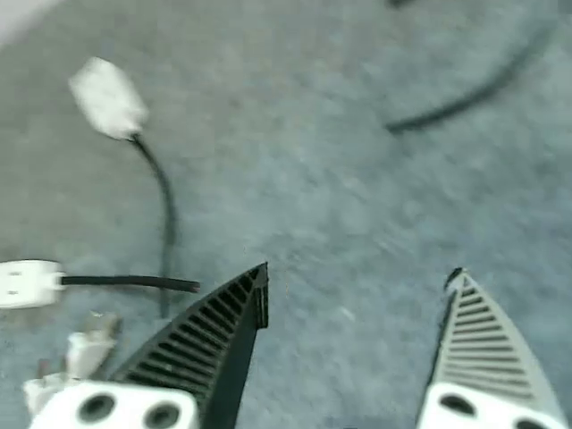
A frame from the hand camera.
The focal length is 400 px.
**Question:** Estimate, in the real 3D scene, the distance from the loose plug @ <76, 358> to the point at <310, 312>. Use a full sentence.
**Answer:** The vector from the loose plug @ <76, 358> to the point at <310, 312> has a length of 13.2 centimetres.

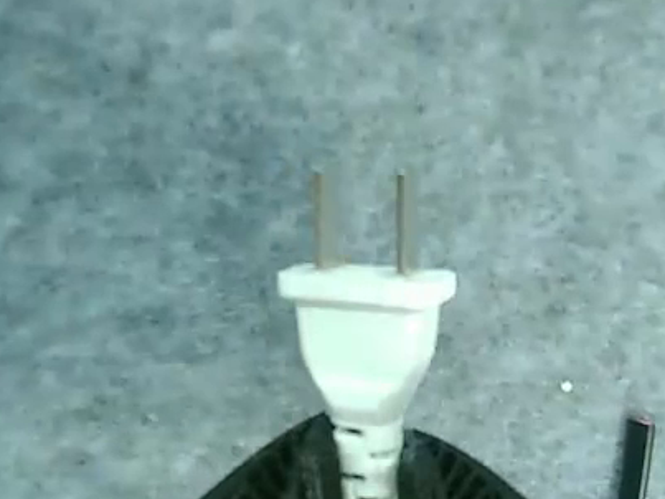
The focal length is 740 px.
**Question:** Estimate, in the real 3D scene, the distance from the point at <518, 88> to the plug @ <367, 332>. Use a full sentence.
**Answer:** The vector from the point at <518, 88> to the plug @ <367, 332> has a length of 5.2 centimetres.

